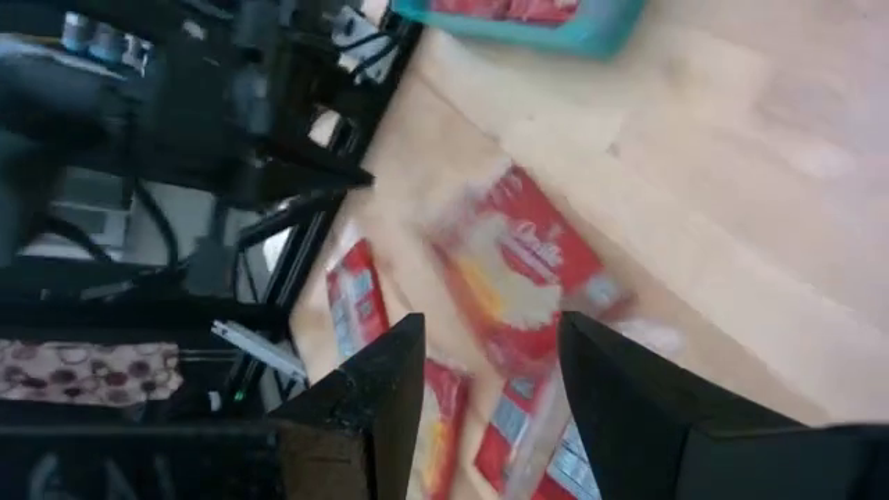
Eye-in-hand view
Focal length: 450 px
Shift the hand to face the teal basket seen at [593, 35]: how much over and up or down (centimeters)? 9.3 centimeters right; 8.8 centimeters up
How much space is there between your fingertips and the popcorn bag seen at [522, 271] (centimeters)? 26.5 centimeters
I need the approach-axis distance from the fingertips to the teal basket. I need it in centimeters. 25.3 centimeters
